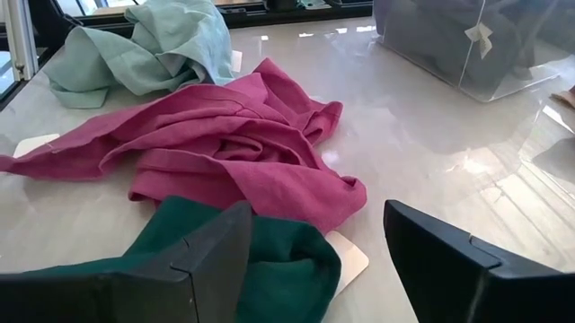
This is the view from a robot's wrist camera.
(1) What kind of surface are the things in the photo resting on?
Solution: They are resting on a shiny, pale, smooth surface that reflects light.
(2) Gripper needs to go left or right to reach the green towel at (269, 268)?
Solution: left
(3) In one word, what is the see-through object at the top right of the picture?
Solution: Bin
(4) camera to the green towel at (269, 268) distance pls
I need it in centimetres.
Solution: approximately 15.9 centimetres
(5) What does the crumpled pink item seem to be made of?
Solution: It seems to be made of soft woven fabric.
